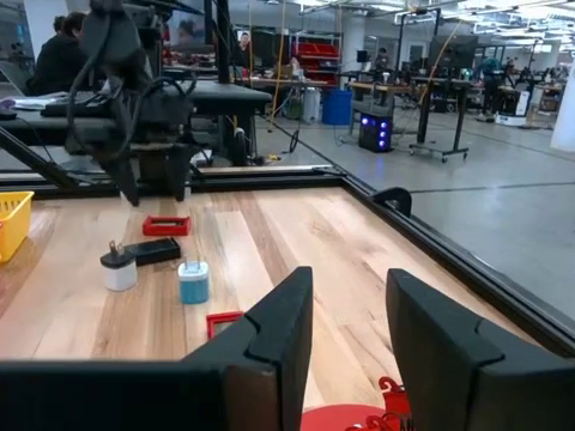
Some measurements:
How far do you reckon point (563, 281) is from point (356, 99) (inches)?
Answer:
About 134.7 in, straight-line.
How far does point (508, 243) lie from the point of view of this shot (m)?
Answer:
Around 2.560 m.
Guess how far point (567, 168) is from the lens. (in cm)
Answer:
About 438.8 cm from the camera.
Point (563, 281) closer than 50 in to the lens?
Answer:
No
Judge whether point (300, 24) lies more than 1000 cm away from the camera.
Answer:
No
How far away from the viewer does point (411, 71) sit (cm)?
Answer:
Close to 439.3 cm.
